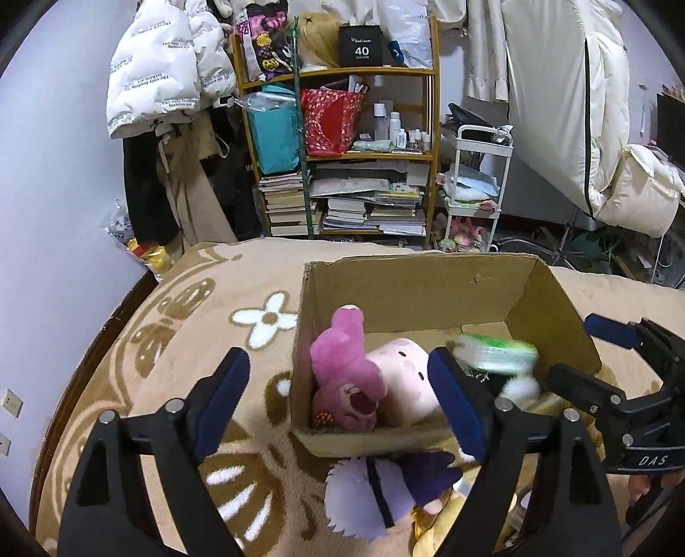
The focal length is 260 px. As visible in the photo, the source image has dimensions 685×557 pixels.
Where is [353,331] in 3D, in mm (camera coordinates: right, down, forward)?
(12, 44, 220)

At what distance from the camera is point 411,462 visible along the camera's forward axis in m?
0.163

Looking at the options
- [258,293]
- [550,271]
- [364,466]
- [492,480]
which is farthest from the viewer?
[258,293]

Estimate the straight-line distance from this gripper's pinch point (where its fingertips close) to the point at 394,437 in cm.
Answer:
6.6

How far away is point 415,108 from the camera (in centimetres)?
88.1

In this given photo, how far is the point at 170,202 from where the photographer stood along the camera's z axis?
83.3 centimetres

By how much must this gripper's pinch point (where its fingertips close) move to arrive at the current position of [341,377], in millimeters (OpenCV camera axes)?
(2, 41, 64)

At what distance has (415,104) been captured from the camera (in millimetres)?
897

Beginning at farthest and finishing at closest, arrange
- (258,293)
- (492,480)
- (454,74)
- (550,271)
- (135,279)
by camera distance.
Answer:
(135,279), (454,74), (258,293), (550,271), (492,480)

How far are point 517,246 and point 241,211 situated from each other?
4.186 ft

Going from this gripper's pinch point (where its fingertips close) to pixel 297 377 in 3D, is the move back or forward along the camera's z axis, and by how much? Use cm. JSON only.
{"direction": "forward", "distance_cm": 2.5}

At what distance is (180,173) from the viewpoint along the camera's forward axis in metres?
0.800

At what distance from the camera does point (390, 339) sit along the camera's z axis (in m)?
0.289

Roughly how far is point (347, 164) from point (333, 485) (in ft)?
3.222

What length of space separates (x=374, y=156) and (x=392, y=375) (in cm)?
84.4

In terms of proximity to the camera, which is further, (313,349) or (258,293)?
(258,293)

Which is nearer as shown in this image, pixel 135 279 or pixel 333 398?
pixel 333 398

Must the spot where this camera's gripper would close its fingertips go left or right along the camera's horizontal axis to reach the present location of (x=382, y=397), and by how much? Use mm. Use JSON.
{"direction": "right", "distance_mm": 32}

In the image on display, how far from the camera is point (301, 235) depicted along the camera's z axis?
3.525 feet

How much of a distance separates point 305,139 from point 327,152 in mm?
93

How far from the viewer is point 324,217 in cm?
106.4

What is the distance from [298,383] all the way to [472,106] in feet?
4.054

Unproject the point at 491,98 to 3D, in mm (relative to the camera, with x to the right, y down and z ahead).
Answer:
(574, -679, 692)

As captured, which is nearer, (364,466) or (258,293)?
(364,466)

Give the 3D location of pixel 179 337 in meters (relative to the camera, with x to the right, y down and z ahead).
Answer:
(-0.217, 0.078, 0.306)

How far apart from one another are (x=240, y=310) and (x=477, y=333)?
0.308 metres

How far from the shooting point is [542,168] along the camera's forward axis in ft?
1.997
